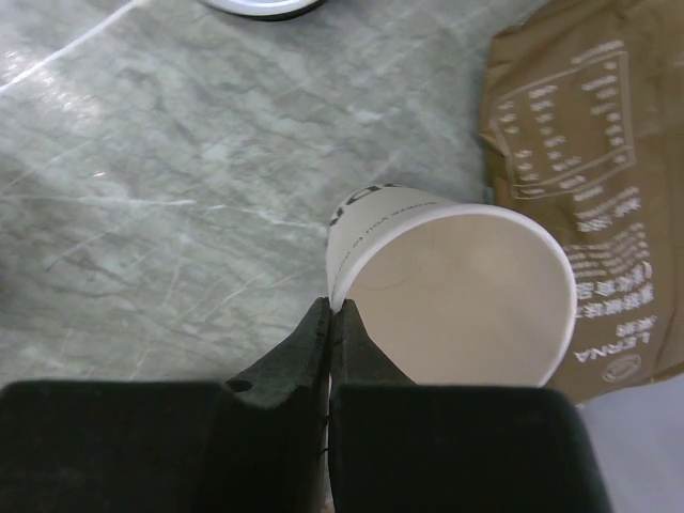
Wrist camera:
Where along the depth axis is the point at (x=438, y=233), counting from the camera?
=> Approximately 21.5 cm
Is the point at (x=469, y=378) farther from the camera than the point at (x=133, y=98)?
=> No
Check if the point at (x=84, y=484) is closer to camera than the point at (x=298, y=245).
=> Yes
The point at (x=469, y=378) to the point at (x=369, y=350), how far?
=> Approximately 8.7 cm
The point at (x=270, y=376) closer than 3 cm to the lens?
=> No
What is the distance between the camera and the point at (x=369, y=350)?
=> Approximately 9.5 cm
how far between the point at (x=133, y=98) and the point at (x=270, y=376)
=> Approximately 17.1 cm
